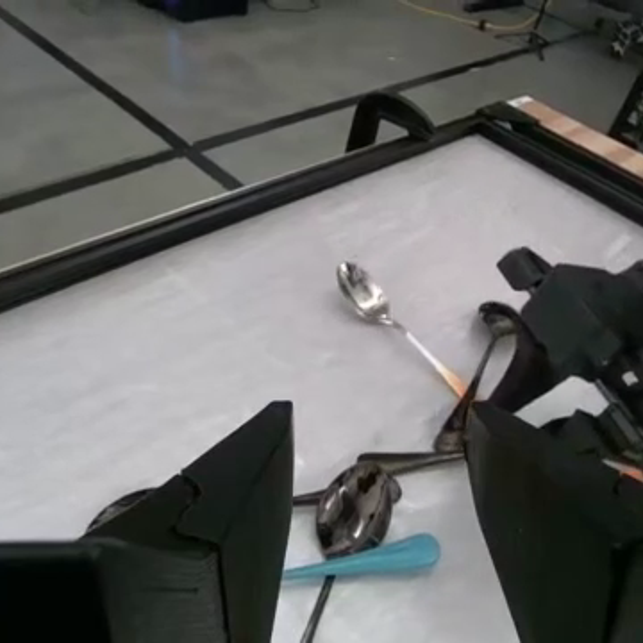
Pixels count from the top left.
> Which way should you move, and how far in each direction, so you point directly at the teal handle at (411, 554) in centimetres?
Getting the TCP in line with the teal handle at (411, 554) takes 3.3 centimeters right and 15.9 centimeters down.
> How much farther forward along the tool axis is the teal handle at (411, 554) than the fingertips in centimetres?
The approach depth from the fingertips to the teal handle at (411, 554) is about 14.6 centimeters.
